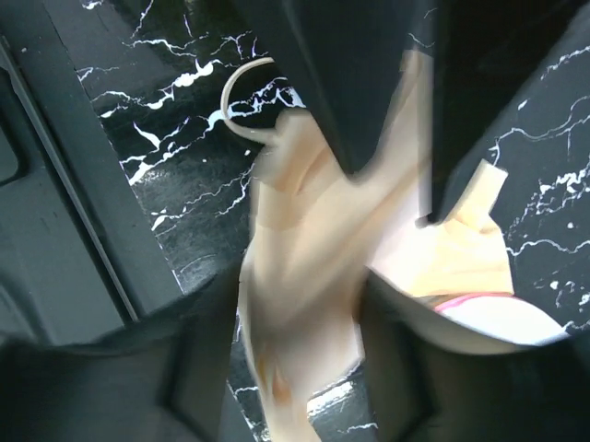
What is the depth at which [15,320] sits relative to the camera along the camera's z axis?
0.23 m

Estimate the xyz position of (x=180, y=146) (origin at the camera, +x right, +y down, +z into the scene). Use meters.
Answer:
(-0.081, -0.054, 0.247)

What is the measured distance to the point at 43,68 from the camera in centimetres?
23.8

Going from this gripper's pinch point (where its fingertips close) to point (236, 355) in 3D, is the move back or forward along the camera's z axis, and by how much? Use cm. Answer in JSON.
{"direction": "forward", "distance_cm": 10.5}

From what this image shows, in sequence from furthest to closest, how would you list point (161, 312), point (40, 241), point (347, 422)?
point (347, 422)
point (40, 241)
point (161, 312)

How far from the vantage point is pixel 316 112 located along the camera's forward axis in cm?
10.1

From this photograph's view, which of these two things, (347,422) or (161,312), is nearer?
(161,312)

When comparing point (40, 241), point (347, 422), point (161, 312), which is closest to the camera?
point (161, 312)

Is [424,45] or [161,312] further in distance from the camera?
[424,45]

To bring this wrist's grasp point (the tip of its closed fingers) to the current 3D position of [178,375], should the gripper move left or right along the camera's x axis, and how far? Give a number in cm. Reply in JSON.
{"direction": "left", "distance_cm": 2.4}

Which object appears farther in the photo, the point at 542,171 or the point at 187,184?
the point at 542,171

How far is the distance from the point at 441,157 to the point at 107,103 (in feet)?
0.78

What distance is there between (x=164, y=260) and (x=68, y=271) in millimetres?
62

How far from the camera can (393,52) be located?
3.91 inches

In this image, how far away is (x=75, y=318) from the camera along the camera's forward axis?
0.782ft

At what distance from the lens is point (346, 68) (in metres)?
0.09

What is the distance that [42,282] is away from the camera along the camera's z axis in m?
0.24

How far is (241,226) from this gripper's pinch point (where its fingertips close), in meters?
0.11

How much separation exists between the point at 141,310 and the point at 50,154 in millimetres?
122

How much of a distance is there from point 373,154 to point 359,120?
17mm

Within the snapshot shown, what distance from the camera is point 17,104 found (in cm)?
23.6

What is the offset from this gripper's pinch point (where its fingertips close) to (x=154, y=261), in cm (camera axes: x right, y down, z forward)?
(-9.7, 0.5, 9.8)

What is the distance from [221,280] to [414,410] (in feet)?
0.24

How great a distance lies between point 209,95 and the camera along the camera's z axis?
0.25 meters

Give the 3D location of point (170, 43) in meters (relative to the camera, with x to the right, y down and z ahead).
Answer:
(-0.088, -0.125, 0.246)

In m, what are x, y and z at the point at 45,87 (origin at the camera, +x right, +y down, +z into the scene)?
(-0.169, -0.092, 0.238)

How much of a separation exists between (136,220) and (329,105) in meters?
0.19
